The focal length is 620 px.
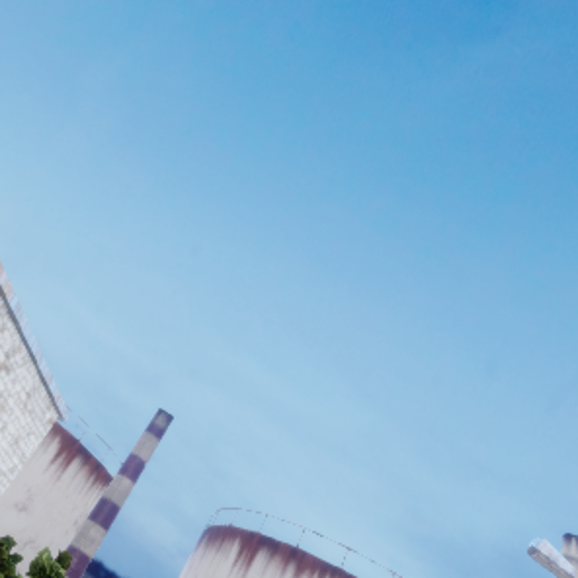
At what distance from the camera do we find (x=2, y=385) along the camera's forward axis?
22193 millimetres

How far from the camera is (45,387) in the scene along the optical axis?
82.3 ft

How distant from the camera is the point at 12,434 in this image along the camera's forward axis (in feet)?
80.1

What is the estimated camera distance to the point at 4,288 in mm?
19222

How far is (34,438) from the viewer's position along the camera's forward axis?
2625 centimetres
